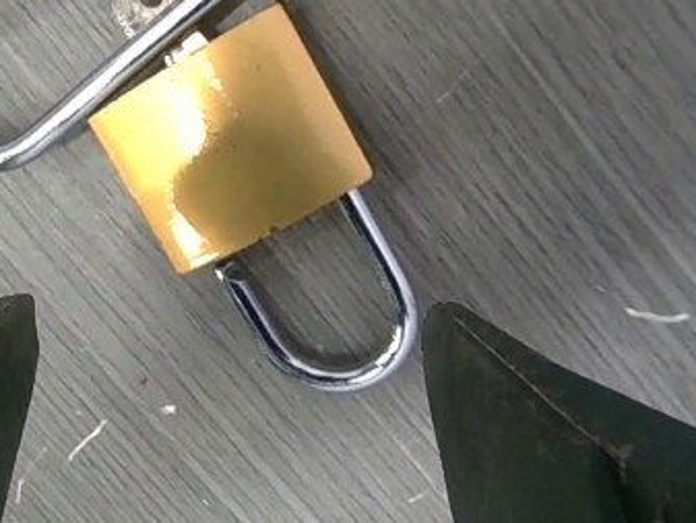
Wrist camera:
the spot at pixel 397,224 z-depth (metres) = 0.178
the spot at pixel 523,511 z-depth (metres) = 0.103
the spot at pixel 230,69 z-depth (metres) = 0.154
the spot at pixel 143,284 z-depth (metres) = 0.187
the spot at pixel 558,244 z-depth (metres) = 0.177
